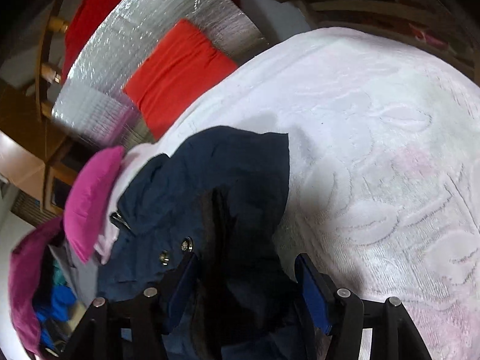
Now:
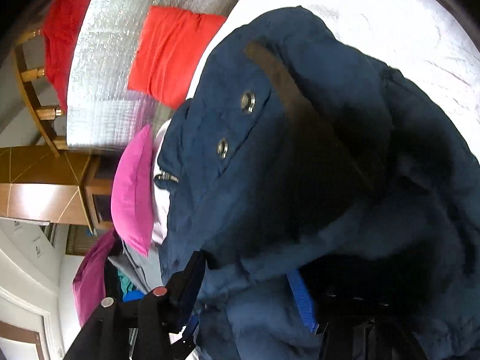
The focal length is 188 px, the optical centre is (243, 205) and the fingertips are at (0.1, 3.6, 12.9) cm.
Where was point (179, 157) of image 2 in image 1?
[135, 211]
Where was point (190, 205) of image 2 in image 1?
[133, 273]
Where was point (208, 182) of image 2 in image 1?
[152, 270]
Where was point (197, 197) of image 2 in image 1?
[139, 272]
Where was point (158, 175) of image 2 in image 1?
[114, 214]
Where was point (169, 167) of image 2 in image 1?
[125, 213]
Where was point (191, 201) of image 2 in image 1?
[134, 271]
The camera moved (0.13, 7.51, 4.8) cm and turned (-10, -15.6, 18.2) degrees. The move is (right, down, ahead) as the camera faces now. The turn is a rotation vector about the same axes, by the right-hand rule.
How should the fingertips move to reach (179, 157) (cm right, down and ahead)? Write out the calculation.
Match in image 1: (135, 211)
Lens distortion: too large to triangulate
Estimated depth: about 27.1 cm
Right of the camera: about -9.9 cm
Down from the camera: about -7.4 cm
From the fingertips = (right, down, depth) - fingertips = (-9.9, -7.4, 27.1) - (0.1, 3.6, 12.9) = (-10.0, -11.0, 14.2) cm
Between the fingers? no
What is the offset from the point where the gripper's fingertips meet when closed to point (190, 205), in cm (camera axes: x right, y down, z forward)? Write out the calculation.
Match in image 1: (133, 273)
Lens distortion: too large to triangulate
Estimated depth: about 18.7 cm
Right of the camera: about -5.5 cm
Down from the camera: about 0.0 cm
From the fingertips = (right, down, depth) - fingertips = (-5.5, 0.0, 18.7) - (0.1, 3.6, 12.9) = (-5.6, -3.6, 5.8) cm
Between the fingers? no
